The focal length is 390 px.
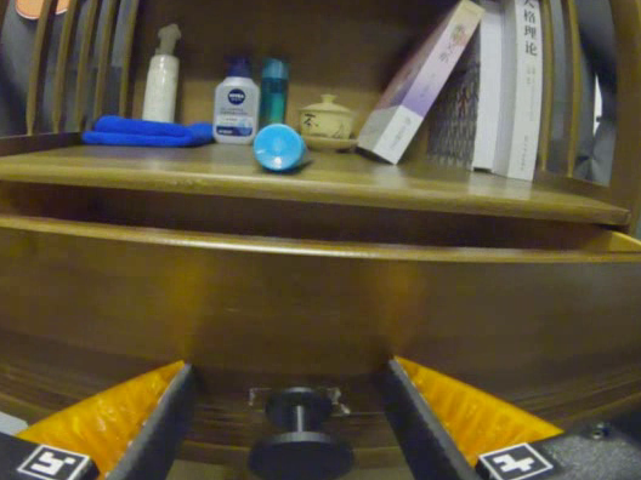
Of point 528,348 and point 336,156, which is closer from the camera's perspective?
point 528,348

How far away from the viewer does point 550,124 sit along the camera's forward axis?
35.2 centimetres

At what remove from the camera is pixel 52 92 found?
0.320 m

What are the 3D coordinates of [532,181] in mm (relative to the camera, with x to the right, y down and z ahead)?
(230, -68, 373)

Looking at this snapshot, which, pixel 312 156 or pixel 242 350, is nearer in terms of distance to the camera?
pixel 242 350

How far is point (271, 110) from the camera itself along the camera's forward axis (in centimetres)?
50.0

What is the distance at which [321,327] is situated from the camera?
0.143 m

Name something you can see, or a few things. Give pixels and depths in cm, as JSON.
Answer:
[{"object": "small lidded pot", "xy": [327, 120], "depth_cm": 45.6}, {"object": "countertop", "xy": [427, 187], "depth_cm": 24.8}, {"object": "wooden drawer", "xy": [282, 307], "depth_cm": 13.9}, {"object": "white spray bottle", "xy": [163, 76], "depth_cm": 45.4}, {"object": "white-and-blue bottle", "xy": [236, 104], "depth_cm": 47.4}, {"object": "blue cloth", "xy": [146, 131], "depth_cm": 38.4}]

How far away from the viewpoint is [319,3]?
47.1 centimetres

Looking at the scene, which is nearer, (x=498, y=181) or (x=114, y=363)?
(x=114, y=363)

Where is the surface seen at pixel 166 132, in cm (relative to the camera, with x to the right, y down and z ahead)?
(-16.7, -13.3, 38.7)

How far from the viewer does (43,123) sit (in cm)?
31.5

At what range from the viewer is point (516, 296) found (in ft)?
0.471

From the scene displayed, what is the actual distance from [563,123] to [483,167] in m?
0.114

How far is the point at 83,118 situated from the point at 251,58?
25.7 centimetres

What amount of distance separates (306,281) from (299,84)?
463mm

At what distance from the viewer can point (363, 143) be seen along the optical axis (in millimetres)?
447

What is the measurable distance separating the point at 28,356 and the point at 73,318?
0.050 m
